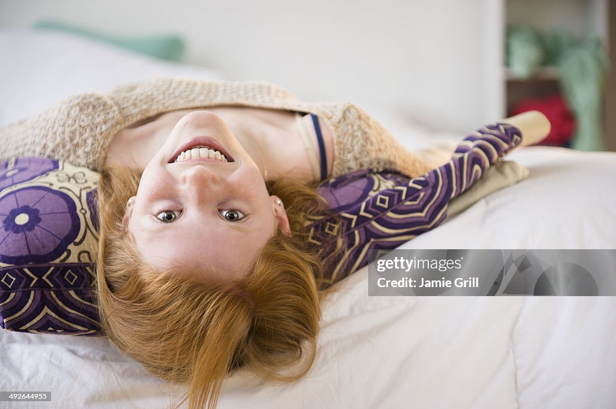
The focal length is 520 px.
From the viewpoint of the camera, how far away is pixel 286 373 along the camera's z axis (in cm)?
77

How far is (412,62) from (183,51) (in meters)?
1.11

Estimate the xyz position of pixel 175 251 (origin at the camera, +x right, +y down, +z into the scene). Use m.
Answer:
(-0.19, 0.07, 0.76)

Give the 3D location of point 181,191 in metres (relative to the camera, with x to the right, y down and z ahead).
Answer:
(-0.19, -0.02, 0.79)

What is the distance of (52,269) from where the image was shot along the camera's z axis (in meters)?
0.78

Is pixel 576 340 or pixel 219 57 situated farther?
pixel 219 57

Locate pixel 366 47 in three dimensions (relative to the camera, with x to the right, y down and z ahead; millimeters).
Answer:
(283, -764, 2529)

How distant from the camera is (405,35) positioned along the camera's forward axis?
255cm

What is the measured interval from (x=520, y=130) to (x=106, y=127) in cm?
86

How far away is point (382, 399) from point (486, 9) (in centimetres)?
226

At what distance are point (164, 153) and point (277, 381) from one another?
0.41 meters

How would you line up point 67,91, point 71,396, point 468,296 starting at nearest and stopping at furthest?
1. point 71,396
2. point 468,296
3. point 67,91

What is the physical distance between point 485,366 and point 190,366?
447mm

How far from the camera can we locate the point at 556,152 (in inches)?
52.7

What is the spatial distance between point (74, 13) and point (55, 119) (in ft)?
4.93

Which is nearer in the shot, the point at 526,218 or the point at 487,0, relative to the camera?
the point at 526,218

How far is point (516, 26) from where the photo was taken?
2.58 m

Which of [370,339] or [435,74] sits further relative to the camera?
[435,74]

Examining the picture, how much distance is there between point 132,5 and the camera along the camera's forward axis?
2.31m

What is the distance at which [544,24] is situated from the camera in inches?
104

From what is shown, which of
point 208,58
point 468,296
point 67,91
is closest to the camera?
point 468,296

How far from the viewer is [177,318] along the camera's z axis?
0.74 m

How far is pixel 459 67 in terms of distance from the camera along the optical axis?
8.59 feet
